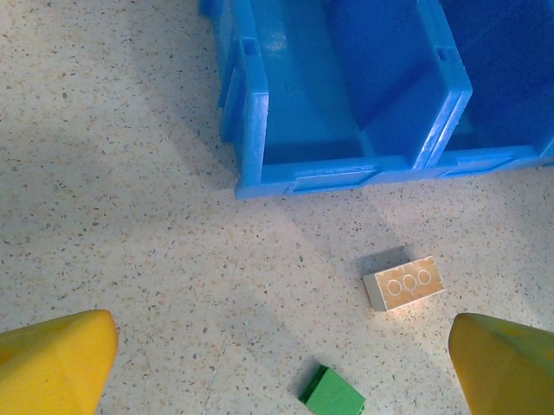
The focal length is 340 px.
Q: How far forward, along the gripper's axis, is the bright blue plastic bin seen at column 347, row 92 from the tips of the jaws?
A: 29.5 centimetres
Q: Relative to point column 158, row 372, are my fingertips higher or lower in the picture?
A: Higher
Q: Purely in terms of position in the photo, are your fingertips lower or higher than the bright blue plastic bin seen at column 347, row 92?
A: Lower
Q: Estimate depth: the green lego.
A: 24.5 centimetres
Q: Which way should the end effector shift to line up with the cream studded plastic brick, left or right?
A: Right
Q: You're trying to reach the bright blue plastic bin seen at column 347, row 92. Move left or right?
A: Right
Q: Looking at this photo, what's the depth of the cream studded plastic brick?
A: 27.8 centimetres
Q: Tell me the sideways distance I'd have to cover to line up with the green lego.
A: Right by 3.4 centimetres
